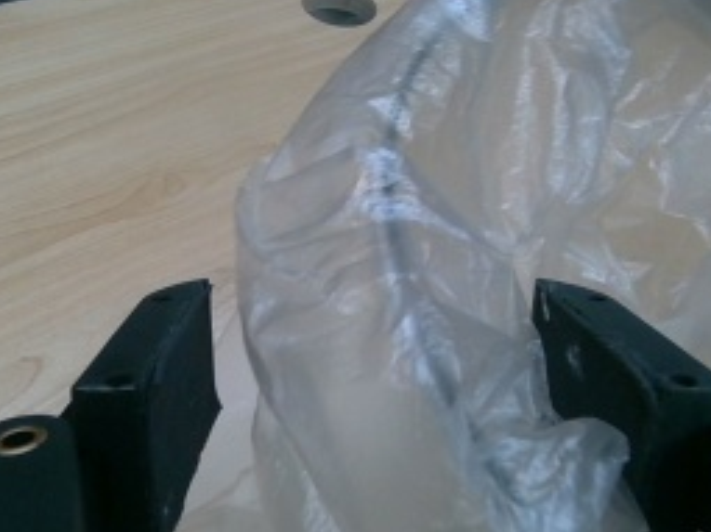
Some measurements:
What's the camera's distance to pixel (204, 59)?
A: 0.17 m
B: 0.73 m
C: 0.35 m
C
Say how far pixel (695, 525) is from pixel (146, 438). No need to be exact.
0.07 m
Pixel (263, 57) and pixel (168, 157): distance?
A: 0.22 m
B: 0.10 m
C: 0.05 m
D: 0.02 m
B
how about pixel (645, 458), is it farther than 0.2 m from the camera
A: No
B: Yes
A
Work out how far pixel (263, 57) is from the camera's viewpoint.
A: 0.25 m
B: 0.36 m
B
Pixel (204, 59) and pixel (709, 494): distance?
A: 0.71 m
B: 0.34 m
B
Which is farther from the spot the photo was taken from, pixel (168, 157) or pixel (146, 438)?
A: pixel (168, 157)
B: pixel (146, 438)
A
